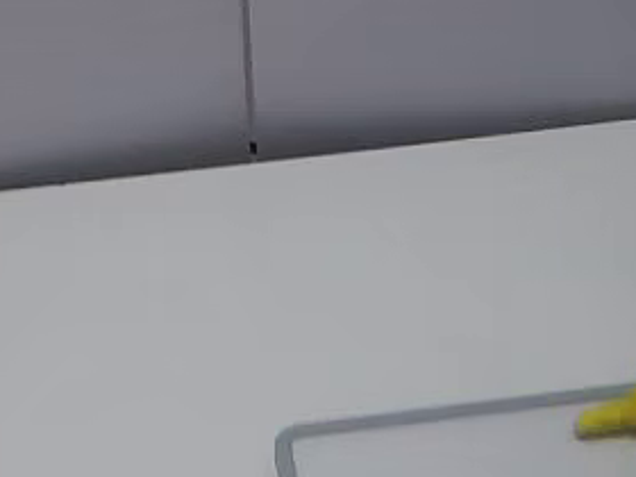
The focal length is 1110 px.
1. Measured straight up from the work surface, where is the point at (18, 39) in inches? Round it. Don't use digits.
Four inches
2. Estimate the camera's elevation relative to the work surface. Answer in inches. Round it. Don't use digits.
Sixteen inches
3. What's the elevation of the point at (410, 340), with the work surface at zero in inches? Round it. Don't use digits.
Zero inches
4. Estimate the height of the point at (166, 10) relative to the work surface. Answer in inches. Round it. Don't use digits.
Four inches
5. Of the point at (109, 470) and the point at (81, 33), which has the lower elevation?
The point at (109, 470)
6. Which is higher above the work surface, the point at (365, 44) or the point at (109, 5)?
The point at (109, 5)
